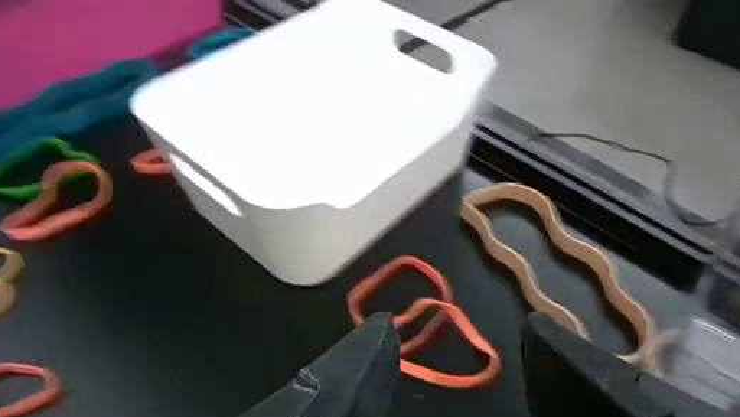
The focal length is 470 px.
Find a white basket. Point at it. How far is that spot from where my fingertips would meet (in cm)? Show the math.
Where the fingertips would meet: pixel (467, 337), depth ≈ 10.9 cm
White basket: pixel (310, 127), depth ≈ 35.9 cm
Ahead = object depth - fingertip depth = 35.9 - 10.9 = 25.0 cm
Right of the fingertips ≈ -9.6 cm
Down from the fingertips ≈ -11.8 cm
Total distance = √(ahead² + right² + down²) = √(25.0² + (-9.6)² + (-11.8)²) = 29.3 cm
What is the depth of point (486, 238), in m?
0.314
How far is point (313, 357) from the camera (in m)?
0.263
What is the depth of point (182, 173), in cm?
27.2
